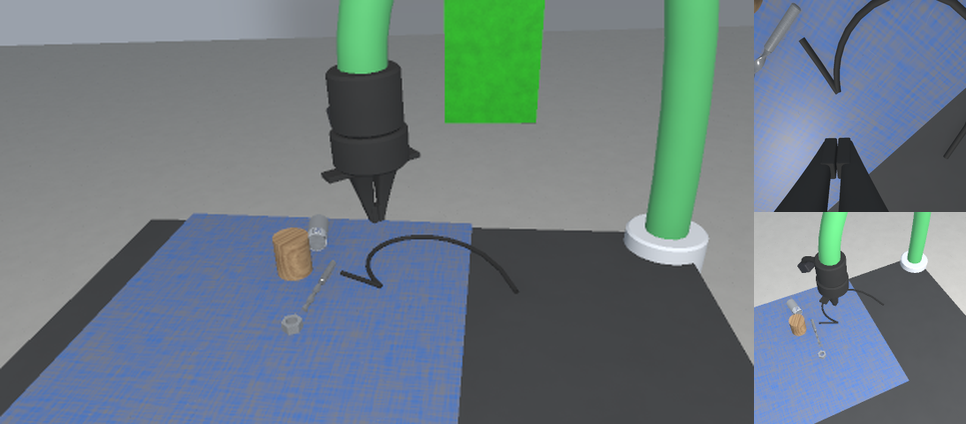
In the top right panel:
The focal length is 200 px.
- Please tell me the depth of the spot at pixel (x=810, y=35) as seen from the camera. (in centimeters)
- 15.7 centimeters
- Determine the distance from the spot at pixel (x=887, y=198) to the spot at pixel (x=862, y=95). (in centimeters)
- 16.4 centimeters
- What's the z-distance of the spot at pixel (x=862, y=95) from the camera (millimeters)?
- 188 millimeters
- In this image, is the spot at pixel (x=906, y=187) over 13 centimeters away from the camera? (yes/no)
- Yes
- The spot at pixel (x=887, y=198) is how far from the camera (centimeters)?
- 27.2 centimeters
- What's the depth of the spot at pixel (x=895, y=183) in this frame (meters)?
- 0.257 meters
